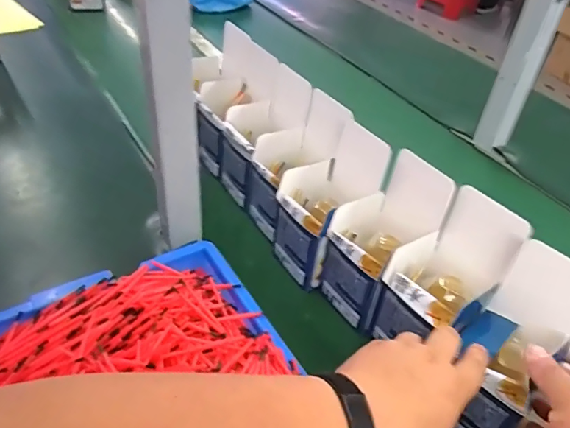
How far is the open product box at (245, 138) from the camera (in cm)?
66.5
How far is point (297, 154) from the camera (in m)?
0.57
